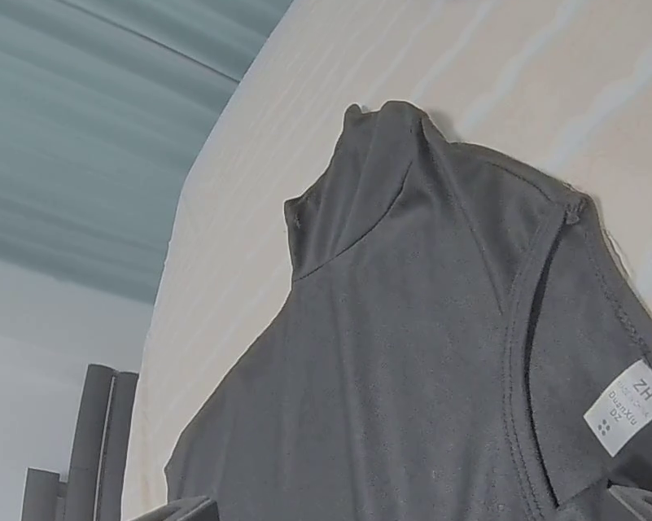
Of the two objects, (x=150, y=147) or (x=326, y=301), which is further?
(x=150, y=147)

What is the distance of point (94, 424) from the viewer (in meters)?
2.084

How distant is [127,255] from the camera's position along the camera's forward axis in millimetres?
2335

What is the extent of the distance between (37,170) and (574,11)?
225.1 centimetres

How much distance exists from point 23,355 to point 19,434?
0.432m

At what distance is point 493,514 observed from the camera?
0.141 meters

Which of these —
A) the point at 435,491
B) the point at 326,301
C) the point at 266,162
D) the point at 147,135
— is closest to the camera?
the point at 435,491

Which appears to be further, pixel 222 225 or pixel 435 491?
pixel 222 225

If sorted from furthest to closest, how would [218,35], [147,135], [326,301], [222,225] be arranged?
1. [147,135]
2. [218,35]
3. [222,225]
4. [326,301]

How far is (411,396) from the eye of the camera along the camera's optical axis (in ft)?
0.674

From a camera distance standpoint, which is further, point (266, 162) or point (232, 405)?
point (266, 162)

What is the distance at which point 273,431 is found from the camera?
0.323m

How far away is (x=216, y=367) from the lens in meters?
0.516

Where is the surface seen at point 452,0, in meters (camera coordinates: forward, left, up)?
(0.323, -0.102, 0.228)

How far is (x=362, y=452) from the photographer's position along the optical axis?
8.75 inches

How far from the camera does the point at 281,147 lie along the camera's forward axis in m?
0.585

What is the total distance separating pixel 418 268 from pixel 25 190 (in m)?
2.310

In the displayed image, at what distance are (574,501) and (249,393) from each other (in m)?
0.315

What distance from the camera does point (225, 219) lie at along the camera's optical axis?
728 millimetres

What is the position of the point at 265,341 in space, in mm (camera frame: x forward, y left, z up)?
(387, 56, -74)

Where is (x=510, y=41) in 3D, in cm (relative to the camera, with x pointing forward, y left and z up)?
(23.9, -11.5, 14.5)

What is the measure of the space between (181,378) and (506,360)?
60.9cm

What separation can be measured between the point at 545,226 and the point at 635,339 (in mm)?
63
